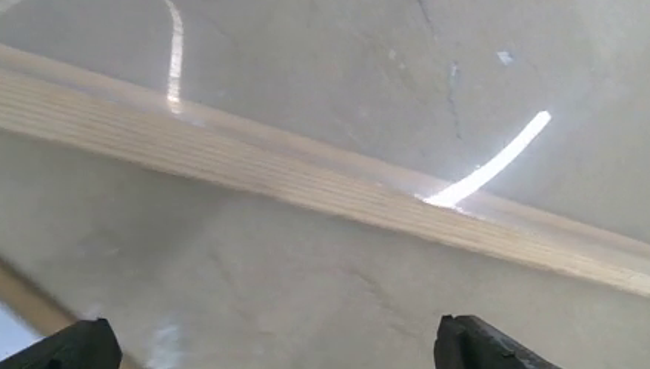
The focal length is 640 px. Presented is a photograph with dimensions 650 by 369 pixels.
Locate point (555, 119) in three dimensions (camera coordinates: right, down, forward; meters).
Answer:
(0.088, -0.024, 0.245)

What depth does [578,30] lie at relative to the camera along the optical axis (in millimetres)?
239

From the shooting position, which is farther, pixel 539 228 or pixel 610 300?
pixel 610 300

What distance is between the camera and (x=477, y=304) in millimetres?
255

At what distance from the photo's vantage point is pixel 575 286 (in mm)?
273

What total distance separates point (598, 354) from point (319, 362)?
14.1 centimetres

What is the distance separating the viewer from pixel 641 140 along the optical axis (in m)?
0.265

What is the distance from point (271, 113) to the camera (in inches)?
7.98

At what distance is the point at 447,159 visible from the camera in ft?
0.761

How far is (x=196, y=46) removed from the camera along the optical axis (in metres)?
0.189

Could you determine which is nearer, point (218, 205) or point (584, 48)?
point (218, 205)

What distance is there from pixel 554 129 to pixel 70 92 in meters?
0.174

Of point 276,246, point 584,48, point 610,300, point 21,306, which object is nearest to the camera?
point 21,306

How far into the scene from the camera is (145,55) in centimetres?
18.4

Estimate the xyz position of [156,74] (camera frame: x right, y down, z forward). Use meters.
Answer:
(-0.049, -0.032, 0.187)

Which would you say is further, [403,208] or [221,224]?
[403,208]

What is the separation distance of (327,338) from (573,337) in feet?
0.394

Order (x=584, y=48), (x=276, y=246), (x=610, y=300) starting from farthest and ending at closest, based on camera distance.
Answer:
(x=610, y=300), (x=584, y=48), (x=276, y=246)

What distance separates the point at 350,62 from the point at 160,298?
0.322 ft

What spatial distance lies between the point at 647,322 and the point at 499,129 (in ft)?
0.445

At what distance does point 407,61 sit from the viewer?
21.6 cm

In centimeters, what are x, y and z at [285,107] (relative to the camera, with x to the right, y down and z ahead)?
(-1.3, -2.4, 20.4)

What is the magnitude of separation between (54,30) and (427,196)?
0.439 feet
